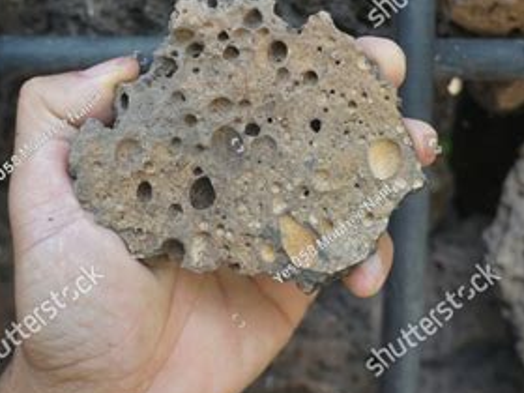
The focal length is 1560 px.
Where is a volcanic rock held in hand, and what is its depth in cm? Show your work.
Position in the image: (251, 146)
Endpoints: (72, 150), (412, 146)
Size in pixels = sqrt((412 - 72)^2 + (150 - 146)^2) = 340 px
True size: about 11.5 cm
Distance = focal length * true size / size in pixels = 1560 * 11.5 / 340 = 52.8 cm
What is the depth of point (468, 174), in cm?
66.0
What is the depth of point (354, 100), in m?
0.52
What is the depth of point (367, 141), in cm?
52.5
